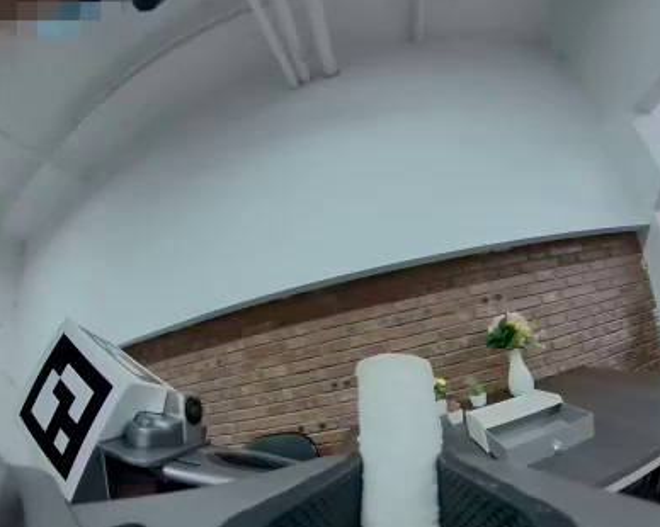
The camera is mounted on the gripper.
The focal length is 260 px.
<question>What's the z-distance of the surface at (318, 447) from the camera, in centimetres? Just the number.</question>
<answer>98.9</answer>
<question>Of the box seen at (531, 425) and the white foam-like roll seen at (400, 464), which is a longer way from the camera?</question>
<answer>box</answer>
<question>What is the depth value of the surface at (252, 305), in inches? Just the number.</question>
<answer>47.4</answer>
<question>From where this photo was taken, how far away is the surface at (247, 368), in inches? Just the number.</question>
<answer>47.0</answer>
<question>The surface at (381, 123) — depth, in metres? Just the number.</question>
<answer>1.266</answer>
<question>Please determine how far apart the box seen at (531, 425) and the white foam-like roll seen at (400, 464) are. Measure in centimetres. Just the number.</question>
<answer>65.1</answer>
